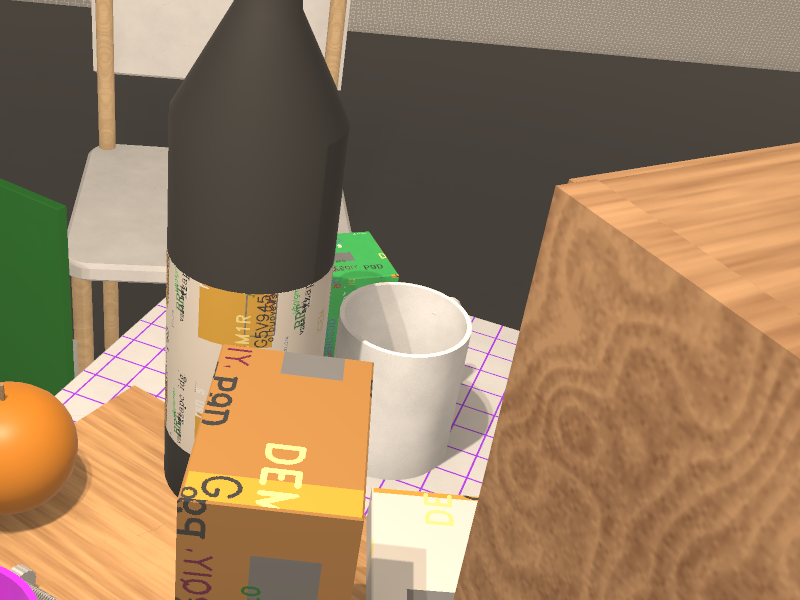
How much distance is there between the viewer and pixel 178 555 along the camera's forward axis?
35.6cm

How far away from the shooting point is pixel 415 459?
614 mm

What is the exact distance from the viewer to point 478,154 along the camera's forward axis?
121.62 inches

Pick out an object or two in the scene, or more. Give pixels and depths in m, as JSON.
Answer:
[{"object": "mug", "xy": [402, 379], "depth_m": 0.575}]

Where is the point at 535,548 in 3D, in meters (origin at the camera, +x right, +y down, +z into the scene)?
(0.051, 0.093, 0.371)

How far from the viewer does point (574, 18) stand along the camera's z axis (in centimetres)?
404.3

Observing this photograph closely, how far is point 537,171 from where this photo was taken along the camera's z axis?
119.77 inches

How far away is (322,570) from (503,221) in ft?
7.904

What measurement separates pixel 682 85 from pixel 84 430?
370.3 centimetres

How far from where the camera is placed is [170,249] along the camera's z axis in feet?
1.648

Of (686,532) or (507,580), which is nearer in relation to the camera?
(686,532)

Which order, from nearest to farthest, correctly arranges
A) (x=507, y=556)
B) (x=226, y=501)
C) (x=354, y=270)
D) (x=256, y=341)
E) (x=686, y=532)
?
(x=686, y=532), (x=226, y=501), (x=507, y=556), (x=256, y=341), (x=354, y=270)

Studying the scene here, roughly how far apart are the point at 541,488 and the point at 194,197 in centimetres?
21.8

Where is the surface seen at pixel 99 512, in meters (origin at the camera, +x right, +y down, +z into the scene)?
(-0.171, 0.121, 0.561)

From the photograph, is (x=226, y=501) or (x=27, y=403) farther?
(x=27, y=403)

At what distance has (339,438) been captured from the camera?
379 mm

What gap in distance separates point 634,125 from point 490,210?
0.991m

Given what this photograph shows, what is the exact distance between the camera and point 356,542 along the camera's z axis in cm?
35.1
